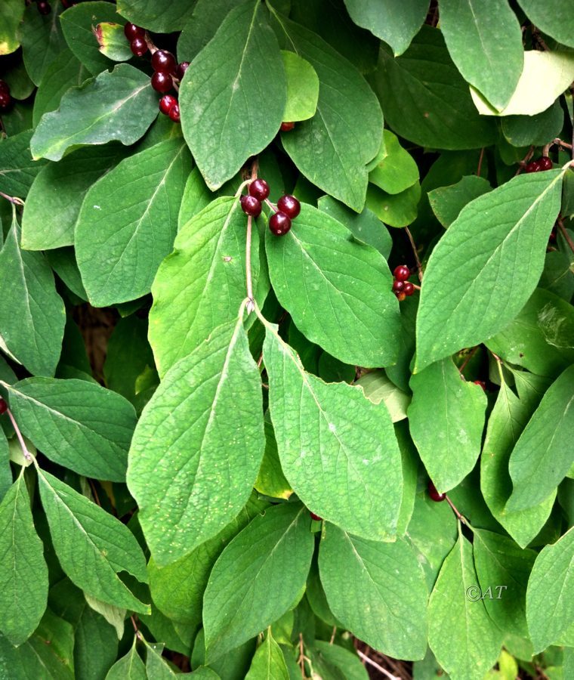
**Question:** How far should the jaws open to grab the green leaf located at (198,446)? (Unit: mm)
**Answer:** About 34 mm.

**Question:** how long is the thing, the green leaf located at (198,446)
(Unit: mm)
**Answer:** About 68 mm.

